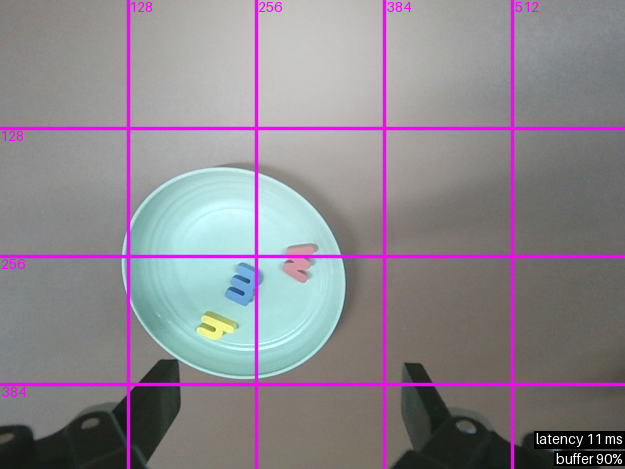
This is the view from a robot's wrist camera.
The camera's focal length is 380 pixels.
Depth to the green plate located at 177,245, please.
That's 34.9 cm.
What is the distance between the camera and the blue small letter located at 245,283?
Approximately 34.7 cm.
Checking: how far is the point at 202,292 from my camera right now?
It's about 36.2 cm away.
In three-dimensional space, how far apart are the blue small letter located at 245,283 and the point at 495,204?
22.9 cm or so.
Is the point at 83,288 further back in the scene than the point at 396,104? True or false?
True
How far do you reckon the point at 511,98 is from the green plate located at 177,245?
Around 30.9 cm.
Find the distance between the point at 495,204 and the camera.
31.9 cm.
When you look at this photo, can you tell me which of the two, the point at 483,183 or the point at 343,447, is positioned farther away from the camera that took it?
The point at 343,447.
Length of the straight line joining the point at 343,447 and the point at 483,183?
My estimate is 30.9 cm.
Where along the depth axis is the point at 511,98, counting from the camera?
29.4 cm or so.
